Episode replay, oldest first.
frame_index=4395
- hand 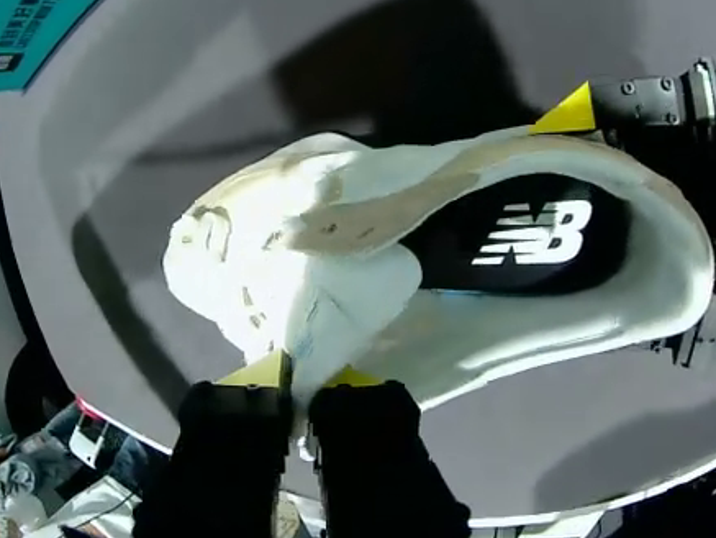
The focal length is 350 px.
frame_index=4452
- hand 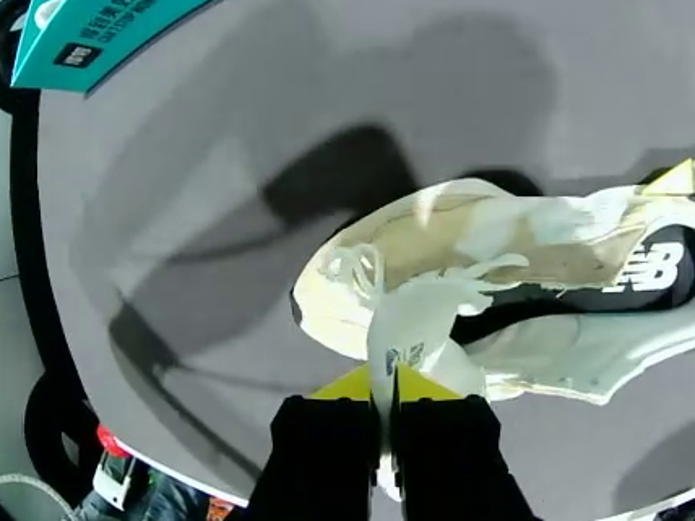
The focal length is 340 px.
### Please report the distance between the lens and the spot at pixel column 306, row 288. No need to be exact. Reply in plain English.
Close to 21 centimeters.

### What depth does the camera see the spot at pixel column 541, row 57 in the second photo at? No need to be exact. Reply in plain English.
Estimated at 18 centimeters.

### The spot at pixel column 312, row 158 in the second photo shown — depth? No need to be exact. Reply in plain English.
The camera is 25 centimeters from the spot at pixel column 312, row 158 in the second photo shown.

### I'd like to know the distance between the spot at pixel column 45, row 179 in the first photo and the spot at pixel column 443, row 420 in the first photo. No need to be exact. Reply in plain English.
approx 56 centimeters

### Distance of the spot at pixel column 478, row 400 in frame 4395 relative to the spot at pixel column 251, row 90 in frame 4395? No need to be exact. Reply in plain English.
Around 27 centimeters, point to point.

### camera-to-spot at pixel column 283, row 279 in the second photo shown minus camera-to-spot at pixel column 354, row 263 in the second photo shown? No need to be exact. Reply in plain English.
Depth difference is 10 centimeters.

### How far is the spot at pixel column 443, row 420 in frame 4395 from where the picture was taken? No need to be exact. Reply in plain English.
I'd say 25 centimeters.

